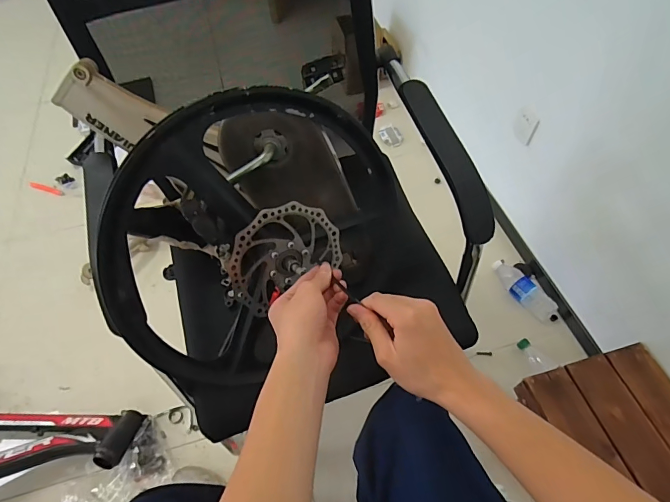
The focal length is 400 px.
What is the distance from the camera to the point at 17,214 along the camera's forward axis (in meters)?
1.497

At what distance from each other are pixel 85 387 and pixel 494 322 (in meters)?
1.149

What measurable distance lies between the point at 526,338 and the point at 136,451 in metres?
1.046

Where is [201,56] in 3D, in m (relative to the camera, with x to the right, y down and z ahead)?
(-0.685, -1.003, 2.059)

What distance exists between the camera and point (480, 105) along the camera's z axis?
1.264 m

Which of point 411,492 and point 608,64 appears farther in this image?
point 608,64

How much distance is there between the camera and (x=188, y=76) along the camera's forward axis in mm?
2068

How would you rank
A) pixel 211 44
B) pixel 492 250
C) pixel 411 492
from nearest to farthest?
pixel 411 492 → pixel 492 250 → pixel 211 44

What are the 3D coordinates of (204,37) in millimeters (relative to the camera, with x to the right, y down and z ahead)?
(-661, -1084, 2025)

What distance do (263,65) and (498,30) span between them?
1444 mm

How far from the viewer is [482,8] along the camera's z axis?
1.128 m

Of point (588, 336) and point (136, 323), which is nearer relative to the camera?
point (136, 323)

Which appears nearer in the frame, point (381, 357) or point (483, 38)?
point (381, 357)

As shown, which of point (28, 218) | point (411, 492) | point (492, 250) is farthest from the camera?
point (28, 218)

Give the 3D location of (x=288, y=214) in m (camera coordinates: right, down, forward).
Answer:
(-0.057, -0.045, 0.488)

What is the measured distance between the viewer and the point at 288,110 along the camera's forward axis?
498 millimetres

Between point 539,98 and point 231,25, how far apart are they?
1.668 meters

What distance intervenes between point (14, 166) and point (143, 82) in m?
0.648

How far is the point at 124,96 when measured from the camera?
53.1cm

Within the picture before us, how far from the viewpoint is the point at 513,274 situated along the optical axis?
118.5cm

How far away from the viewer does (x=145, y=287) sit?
124.9 cm

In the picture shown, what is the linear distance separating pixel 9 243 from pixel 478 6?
175.7cm

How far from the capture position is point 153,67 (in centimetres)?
197.6
